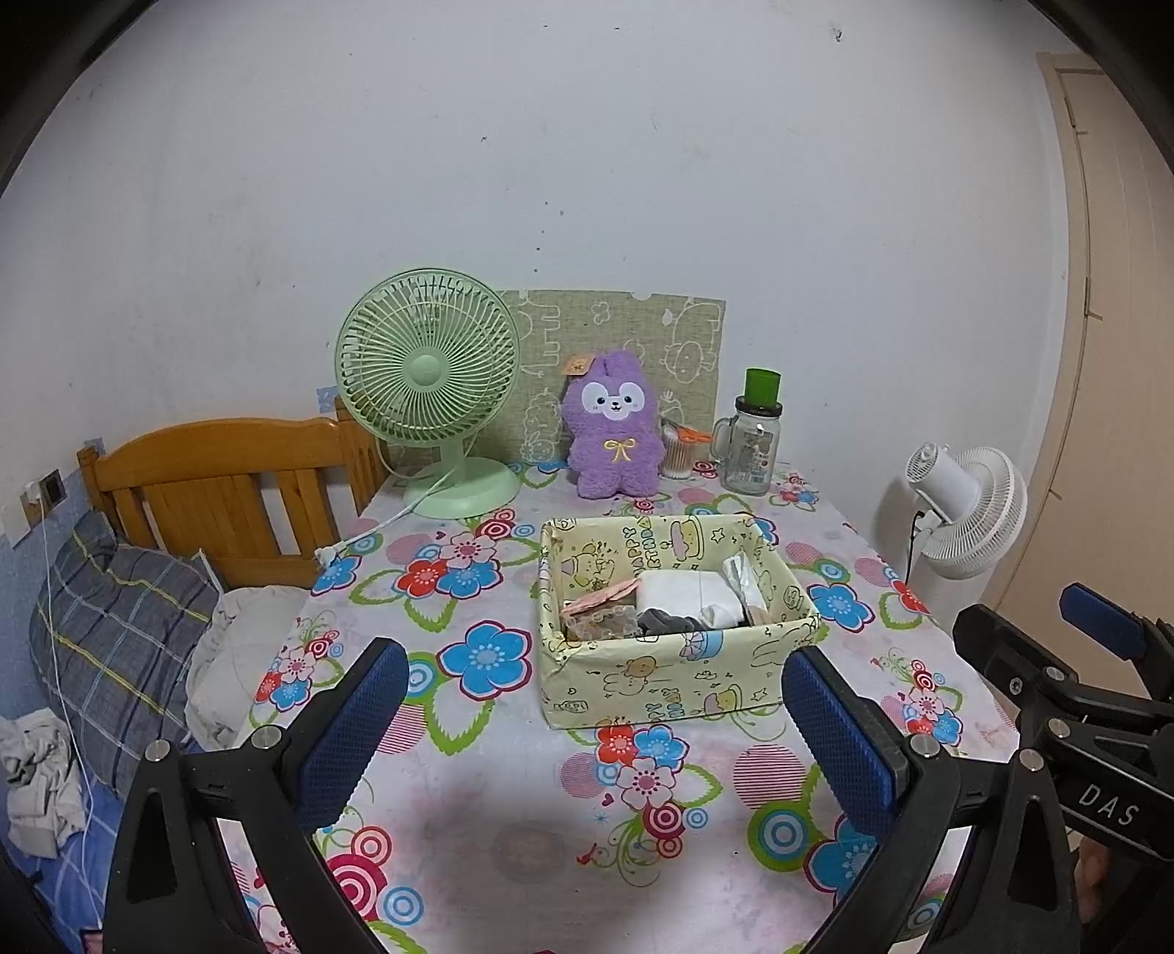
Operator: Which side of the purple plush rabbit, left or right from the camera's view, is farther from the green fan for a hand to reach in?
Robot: Right.
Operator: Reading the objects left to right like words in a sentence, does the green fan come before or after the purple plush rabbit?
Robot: Before.
